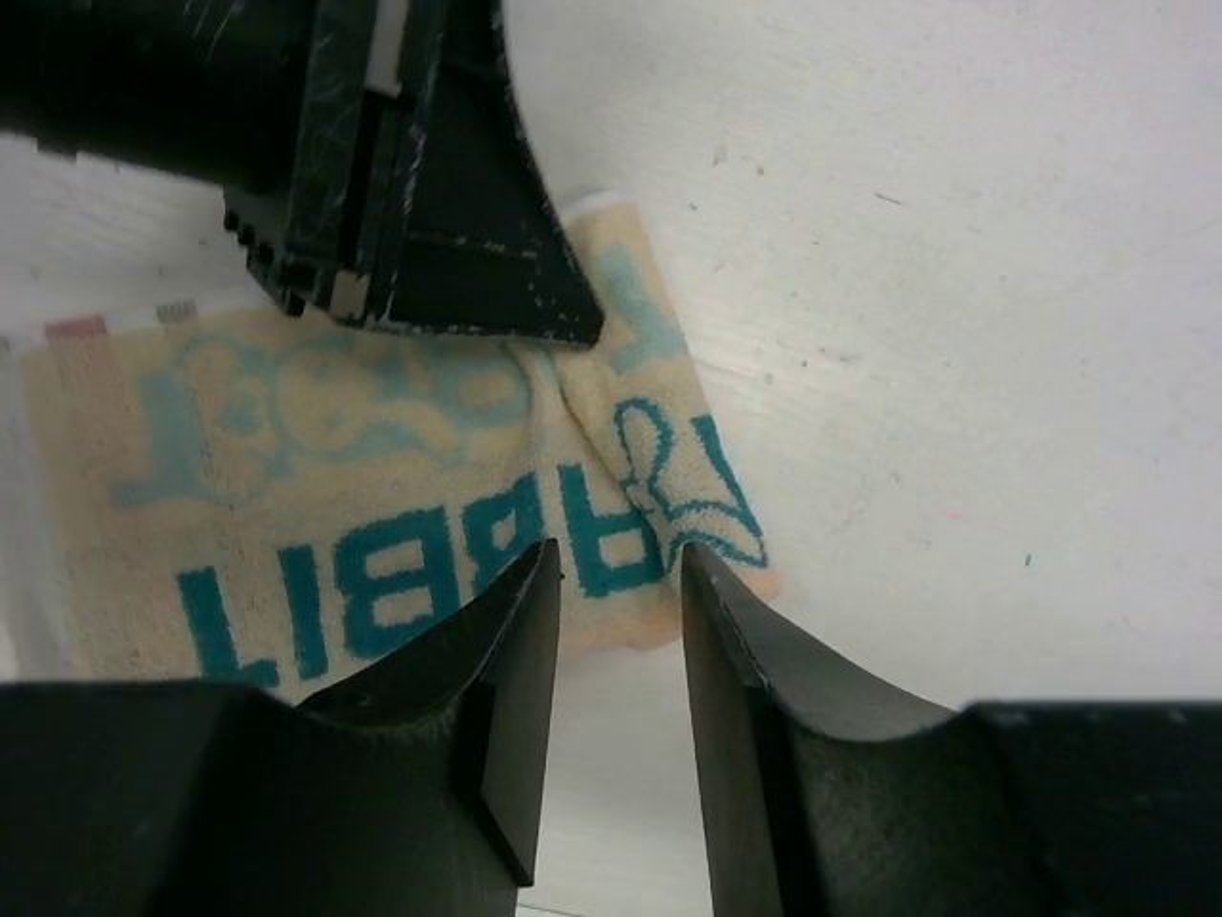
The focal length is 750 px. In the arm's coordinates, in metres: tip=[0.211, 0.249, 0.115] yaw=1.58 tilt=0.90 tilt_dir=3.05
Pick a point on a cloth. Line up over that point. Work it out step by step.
Cloth: at (277, 495)
Going straight down, the gripper lands at: (588, 533)
Error right in the picture ≈ -0.096 m
Error up in the picture ≈ 0.012 m
Picture right, in the arm's axes = (cos(yaw), sin(yaw)) = (cos(1.58), sin(1.58)) = (-0.009, 1.000)
Picture up, in the arm's axes = (-sin(yaw), cos(yaw)) = (-1.000, -0.009)
Move = error right * picture right + error up * picture up = -0.096 * (-0.009, 1.000) + 0.012 * (-1.000, -0.009) = (-0.011, -0.096) m
Target = tip + move = (0.211, 0.249) + (-0.011, -0.096) = (0.200, 0.153) m
Distance to move = sqrt((-0.011)^2 + (-0.096)^2) = 0.097 m
Lined up before the move (within 0.02 m)? 0.097 >= 0.02, so no
